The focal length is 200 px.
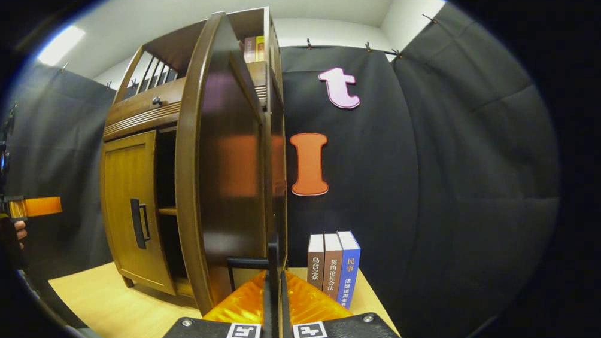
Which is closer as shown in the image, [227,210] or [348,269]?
[227,210]

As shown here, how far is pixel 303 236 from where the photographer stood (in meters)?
0.70

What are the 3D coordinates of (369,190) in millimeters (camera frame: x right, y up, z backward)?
(277, -91, -724)

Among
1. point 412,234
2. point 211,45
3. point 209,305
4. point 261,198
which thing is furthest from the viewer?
point 412,234

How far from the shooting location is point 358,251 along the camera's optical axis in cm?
31.6

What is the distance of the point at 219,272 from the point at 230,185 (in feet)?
0.27

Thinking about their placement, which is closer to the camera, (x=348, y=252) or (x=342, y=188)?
(x=348, y=252)

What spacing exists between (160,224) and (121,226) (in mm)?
132

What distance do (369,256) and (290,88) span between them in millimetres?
875

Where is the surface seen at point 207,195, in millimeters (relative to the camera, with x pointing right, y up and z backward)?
(-60, -19, -112)

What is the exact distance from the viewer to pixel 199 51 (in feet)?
0.35

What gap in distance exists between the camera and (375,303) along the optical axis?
359mm

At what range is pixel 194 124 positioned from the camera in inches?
3.95

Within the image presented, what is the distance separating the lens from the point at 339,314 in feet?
0.22

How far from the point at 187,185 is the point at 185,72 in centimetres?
90.8

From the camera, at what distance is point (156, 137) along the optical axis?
309 millimetres

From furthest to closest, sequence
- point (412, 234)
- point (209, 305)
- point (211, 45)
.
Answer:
1. point (412, 234)
2. point (211, 45)
3. point (209, 305)

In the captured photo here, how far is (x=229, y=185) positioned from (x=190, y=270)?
0.288 feet

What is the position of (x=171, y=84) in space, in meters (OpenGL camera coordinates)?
(-0.272, 0.223, -0.315)

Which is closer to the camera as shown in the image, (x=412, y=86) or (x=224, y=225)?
(x=224, y=225)

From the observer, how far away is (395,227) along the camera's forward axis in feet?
2.30

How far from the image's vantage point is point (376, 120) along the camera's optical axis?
76.1 cm

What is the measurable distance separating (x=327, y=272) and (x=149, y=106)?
54.6cm
